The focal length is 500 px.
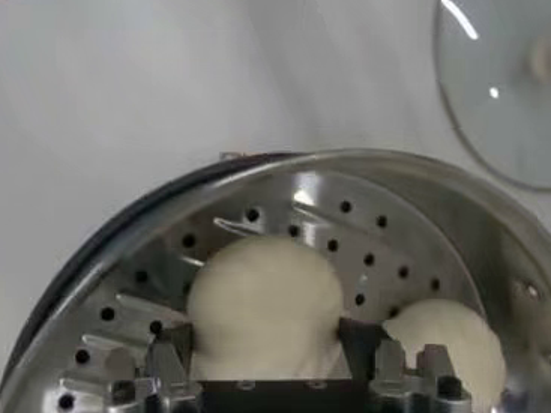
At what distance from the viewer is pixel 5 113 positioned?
1.134 feet

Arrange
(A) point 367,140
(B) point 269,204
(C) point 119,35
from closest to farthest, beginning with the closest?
(B) point 269,204 < (C) point 119,35 < (A) point 367,140

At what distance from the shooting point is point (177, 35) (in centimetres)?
38.8

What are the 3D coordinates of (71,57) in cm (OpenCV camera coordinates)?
(-15.2, -11.0, 36.0)

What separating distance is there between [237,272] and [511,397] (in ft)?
0.631

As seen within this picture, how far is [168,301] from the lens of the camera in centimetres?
24.4

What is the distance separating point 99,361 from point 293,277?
10.2cm

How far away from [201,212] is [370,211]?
9.7 centimetres

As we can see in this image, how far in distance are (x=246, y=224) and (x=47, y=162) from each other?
0.189m

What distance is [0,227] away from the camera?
0.347 meters

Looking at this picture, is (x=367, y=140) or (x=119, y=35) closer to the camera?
(x=119, y=35)

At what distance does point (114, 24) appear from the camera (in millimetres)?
371

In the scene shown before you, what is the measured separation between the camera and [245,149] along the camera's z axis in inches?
16.12

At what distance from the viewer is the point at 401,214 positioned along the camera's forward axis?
0.290 meters

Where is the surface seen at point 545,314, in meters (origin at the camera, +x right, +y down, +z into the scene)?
(0.143, 0.058, 0.268)

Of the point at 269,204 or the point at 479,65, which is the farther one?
the point at 479,65

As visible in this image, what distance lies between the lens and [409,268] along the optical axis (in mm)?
295

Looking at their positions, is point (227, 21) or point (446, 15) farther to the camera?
point (446, 15)

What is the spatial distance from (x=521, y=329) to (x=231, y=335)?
0.569ft

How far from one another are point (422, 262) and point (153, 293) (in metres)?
0.158

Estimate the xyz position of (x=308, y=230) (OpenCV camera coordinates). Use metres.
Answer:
(0.017, 0.013, 0.270)

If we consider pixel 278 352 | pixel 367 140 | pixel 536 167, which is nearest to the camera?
pixel 278 352

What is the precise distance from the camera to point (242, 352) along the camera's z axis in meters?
0.224
